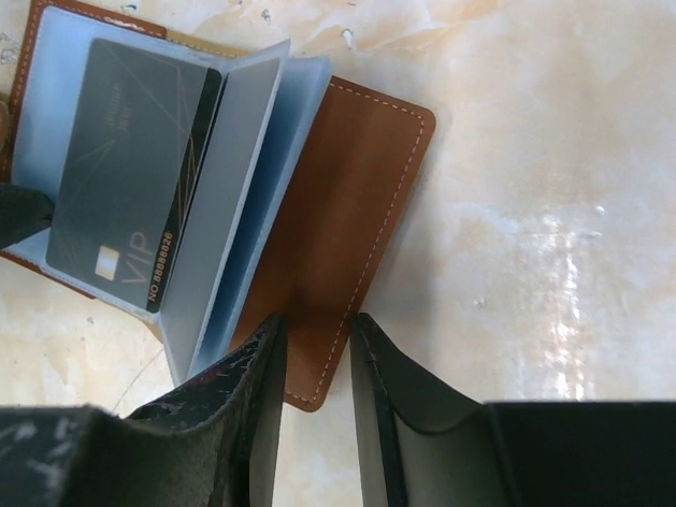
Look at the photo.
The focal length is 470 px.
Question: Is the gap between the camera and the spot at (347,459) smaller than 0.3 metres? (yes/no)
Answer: Yes

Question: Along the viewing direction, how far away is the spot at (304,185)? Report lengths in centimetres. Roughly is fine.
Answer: The spot at (304,185) sits about 15 centimetres away.

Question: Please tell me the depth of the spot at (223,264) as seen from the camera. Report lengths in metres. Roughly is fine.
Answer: It's roughly 0.12 metres from the lens.

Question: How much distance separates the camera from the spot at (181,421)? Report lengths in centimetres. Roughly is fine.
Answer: It's roughly 7 centimetres from the lens.

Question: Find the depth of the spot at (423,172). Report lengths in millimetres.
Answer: It's about 149 millimetres away.

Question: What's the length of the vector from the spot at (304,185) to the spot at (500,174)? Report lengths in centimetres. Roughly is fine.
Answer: Best guess: 6 centimetres.

